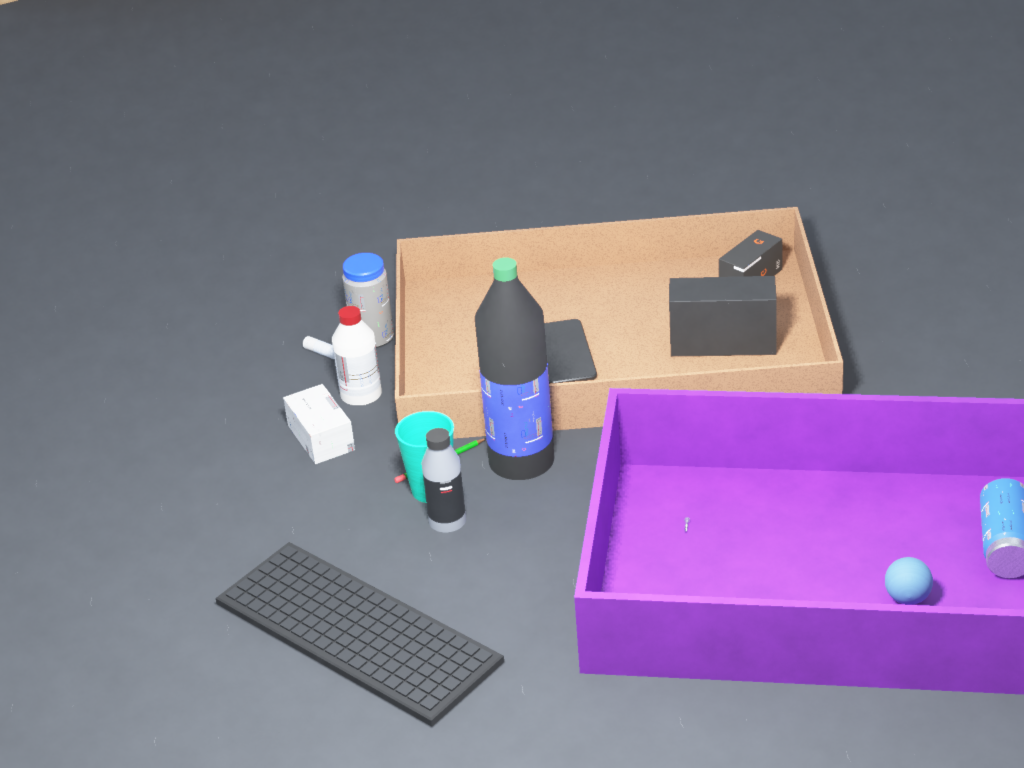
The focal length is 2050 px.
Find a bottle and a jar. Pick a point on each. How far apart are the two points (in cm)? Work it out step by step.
Bottle: pixel (514, 377), depth ~ 259.8 cm
Jar: pixel (369, 294), depth ~ 290.5 cm
Offset across the image ~ 23.7 cm
Depth offset = 290.5 - 259.8 = 30.7 cm
Straight-line distance = sqrt(offset across the image**2 + depth offset**2) = sqrt(23.7**2 + 30.7**2) = 38.8 cm
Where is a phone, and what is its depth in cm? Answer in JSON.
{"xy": [568, 352], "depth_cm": 290.4}
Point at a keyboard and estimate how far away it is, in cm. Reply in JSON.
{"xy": [361, 633], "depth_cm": 245.7}
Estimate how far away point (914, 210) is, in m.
3.163
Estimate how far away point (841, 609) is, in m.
2.284
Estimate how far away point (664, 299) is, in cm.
300.9
